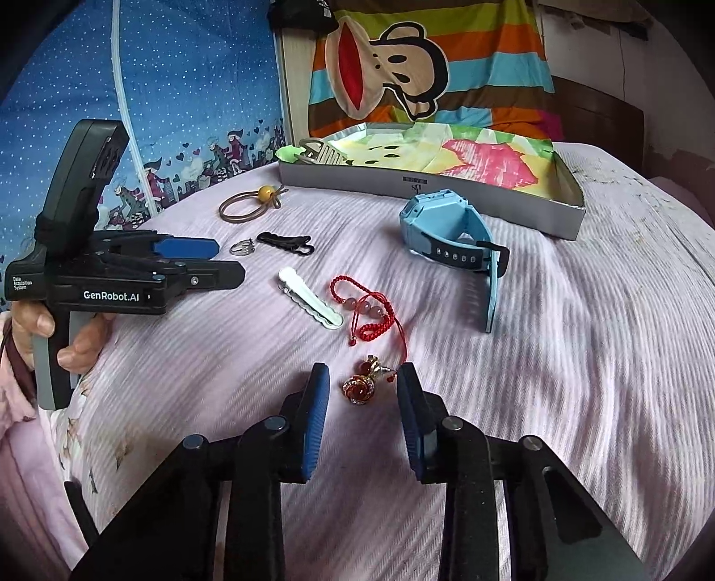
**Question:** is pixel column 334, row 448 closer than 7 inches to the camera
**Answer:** yep

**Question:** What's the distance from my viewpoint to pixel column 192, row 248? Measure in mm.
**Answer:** I'd say 196 millimetres.

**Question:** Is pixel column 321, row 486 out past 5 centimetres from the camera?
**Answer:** yep

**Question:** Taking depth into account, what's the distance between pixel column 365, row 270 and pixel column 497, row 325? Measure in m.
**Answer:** approx 0.095 metres

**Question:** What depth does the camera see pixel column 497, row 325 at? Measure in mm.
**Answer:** The depth is 135 millimetres.

